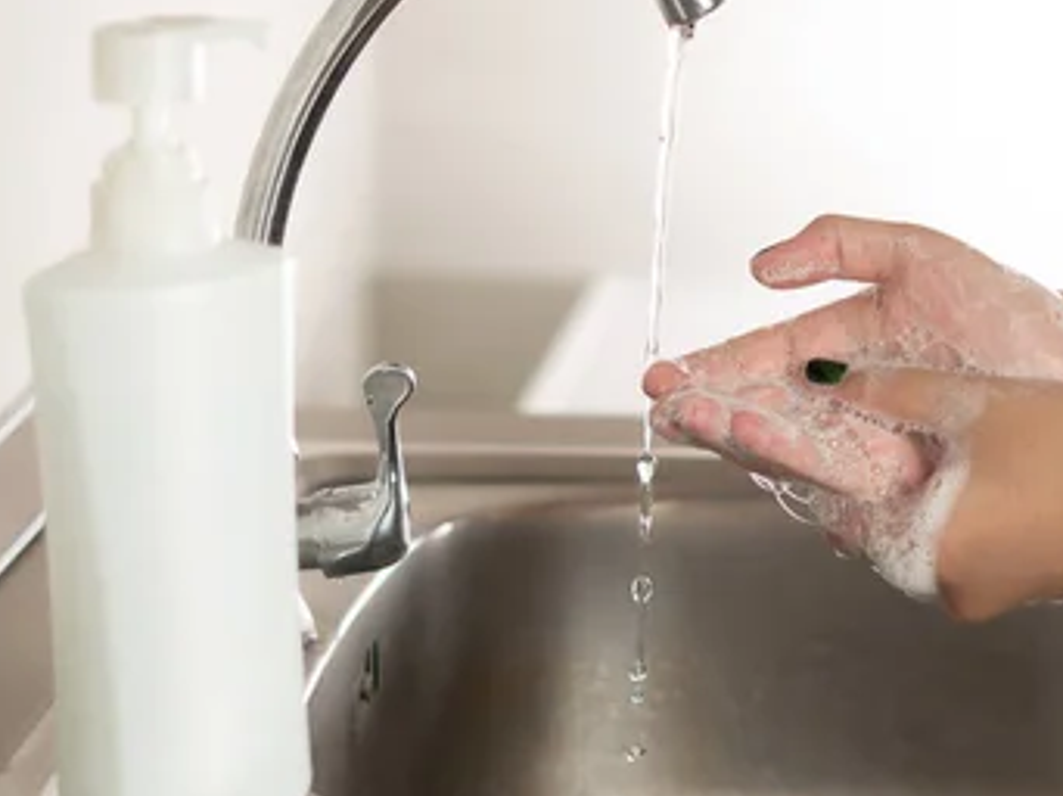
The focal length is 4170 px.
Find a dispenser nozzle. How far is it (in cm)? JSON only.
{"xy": [160, 63], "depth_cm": 106.6}
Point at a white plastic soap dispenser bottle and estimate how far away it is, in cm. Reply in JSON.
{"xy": [169, 477], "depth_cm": 108.2}
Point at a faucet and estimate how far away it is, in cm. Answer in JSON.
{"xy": [334, 54], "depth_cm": 125.5}
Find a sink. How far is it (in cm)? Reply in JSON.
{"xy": [825, 701], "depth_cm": 143.8}
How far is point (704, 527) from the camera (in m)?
1.44
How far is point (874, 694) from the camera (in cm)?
143.9
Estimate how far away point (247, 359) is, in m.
1.09
